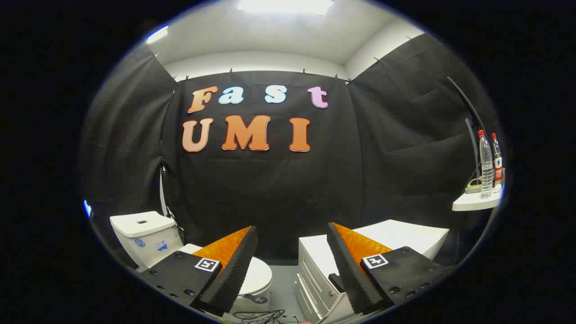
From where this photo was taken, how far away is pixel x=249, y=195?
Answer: Approximately 1.17 meters
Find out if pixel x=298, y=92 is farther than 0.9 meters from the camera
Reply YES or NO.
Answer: YES
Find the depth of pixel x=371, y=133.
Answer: Approximately 1.17 meters
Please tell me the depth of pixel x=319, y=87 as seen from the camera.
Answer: Approximately 1.34 meters
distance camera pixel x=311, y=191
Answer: Approximately 1.22 meters
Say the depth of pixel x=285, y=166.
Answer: Approximately 1.21 meters
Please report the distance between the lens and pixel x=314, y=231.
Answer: Approximately 1.21 meters
